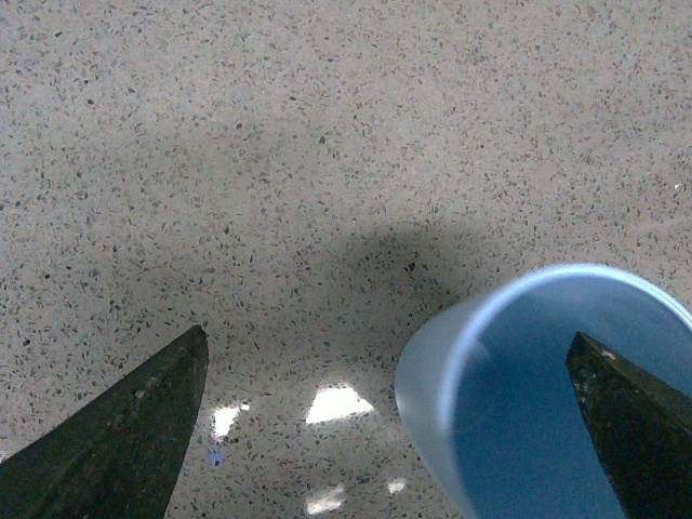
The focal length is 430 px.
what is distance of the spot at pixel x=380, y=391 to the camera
Approximately 197 mm.

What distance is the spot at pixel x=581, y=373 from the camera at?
Approximately 97 mm.

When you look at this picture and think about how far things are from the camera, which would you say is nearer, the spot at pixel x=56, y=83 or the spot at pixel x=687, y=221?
The spot at pixel x=56, y=83.

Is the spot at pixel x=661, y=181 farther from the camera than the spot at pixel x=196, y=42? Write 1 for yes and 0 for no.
1

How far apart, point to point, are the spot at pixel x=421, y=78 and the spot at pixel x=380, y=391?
Approximately 156 mm.

